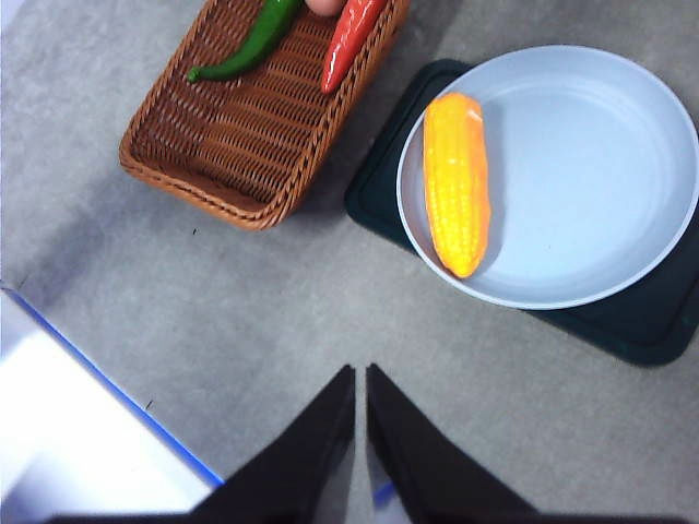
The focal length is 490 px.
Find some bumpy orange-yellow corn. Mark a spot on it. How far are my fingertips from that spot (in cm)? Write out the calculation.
Where the fingertips would meet: at (362, 378), depth ≈ 12.3 cm
Bumpy orange-yellow corn: at (454, 158), depth ≈ 34.6 cm
Forward = object depth − fingertip depth = 34.6 − 12.3 = 22.3 cm
Right of the fingertips ≈ 6.7 cm
Down from the fingertips ≈ -10.1 cm
Straight-line distance = √(forward² + right² + down²) = √(22.3² + 6.7² + (-10.1)²) = 25.4 cm
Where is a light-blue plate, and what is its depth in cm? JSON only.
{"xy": [593, 144], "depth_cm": 36.1}
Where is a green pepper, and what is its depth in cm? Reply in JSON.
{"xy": [280, 19], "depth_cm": 46.4}
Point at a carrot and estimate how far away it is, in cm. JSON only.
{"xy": [343, 40], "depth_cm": 40.8}
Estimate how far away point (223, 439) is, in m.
0.39
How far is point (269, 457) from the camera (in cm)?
7.8
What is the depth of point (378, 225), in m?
0.40
